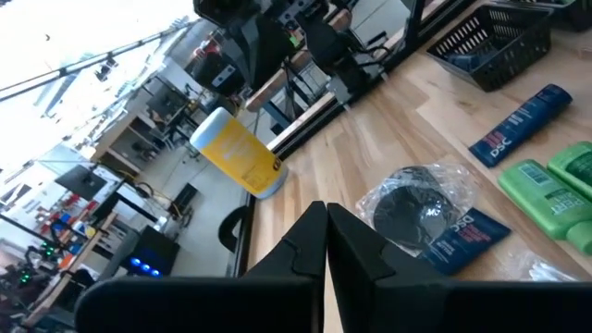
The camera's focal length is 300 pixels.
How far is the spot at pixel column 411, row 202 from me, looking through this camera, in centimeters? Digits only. 36.3
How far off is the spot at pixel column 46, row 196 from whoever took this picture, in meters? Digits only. 3.764
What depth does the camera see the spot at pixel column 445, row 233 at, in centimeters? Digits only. 30.5
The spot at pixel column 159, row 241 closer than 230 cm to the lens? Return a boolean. False
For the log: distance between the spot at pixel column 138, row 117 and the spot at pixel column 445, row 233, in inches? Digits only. 233.9
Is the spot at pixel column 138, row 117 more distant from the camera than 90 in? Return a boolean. True
